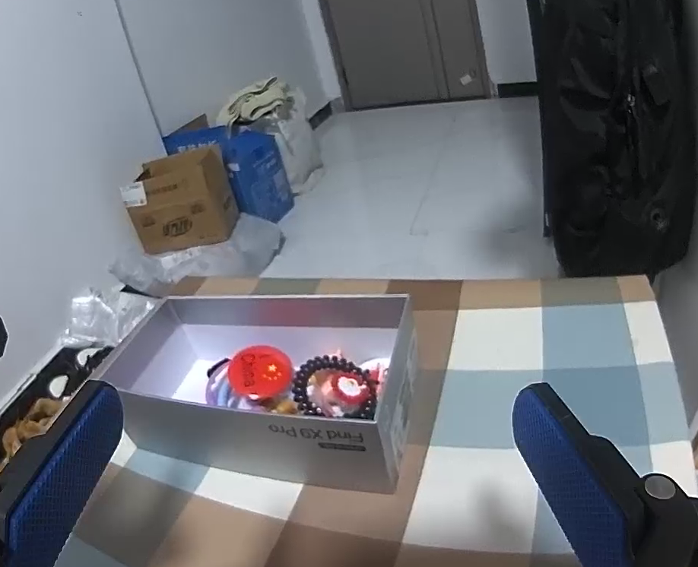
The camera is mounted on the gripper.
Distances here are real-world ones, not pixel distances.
The distance from the spot at (350, 104) to the spot at (455, 222) is 5.3ft.
The distance from the spot at (436, 60) to the spot at (512, 112) is 1.9ft.
The distance from the spot at (51, 277) to the spot at (575, 389) is 3.9ft.
The z-distance from the camera to the spot at (455, 222) is 4.3ft.
Seen from the camera, the spot at (436, 60) lies at a depth of 7.6ft.
